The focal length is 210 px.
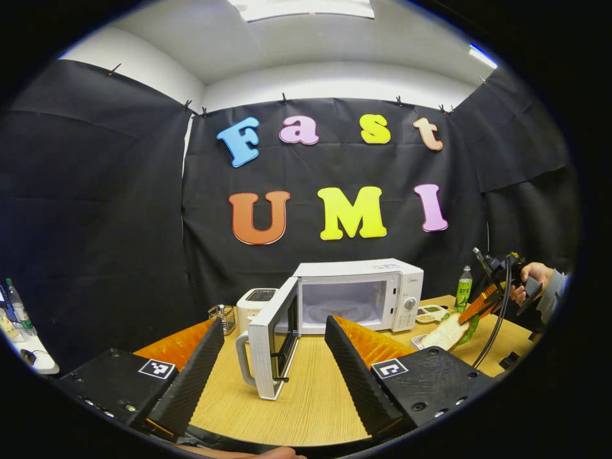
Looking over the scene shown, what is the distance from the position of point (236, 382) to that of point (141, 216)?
818 millimetres

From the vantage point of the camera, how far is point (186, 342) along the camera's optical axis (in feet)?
0.282

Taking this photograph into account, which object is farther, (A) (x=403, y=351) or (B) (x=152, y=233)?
(B) (x=152, y=233)

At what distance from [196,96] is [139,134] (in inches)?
43.08

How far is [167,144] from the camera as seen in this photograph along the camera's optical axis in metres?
0.801

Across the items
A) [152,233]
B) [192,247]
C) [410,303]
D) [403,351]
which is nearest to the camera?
[403,351]

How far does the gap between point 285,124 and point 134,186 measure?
0.879m

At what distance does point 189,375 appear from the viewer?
0.058m

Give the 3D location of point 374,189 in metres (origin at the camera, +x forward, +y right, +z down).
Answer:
(0.997, 0.358, -0.235)

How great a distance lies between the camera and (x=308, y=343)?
509 mm

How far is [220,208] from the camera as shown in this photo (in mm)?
966

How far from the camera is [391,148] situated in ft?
3.284

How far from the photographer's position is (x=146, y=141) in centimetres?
66.8

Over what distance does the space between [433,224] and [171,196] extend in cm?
135.5

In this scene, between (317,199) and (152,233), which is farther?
(317,199)

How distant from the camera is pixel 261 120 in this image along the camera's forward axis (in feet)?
3.382

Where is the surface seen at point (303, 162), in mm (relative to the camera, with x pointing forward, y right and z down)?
(1022, -7, -401)

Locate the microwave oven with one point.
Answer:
[365, 290]
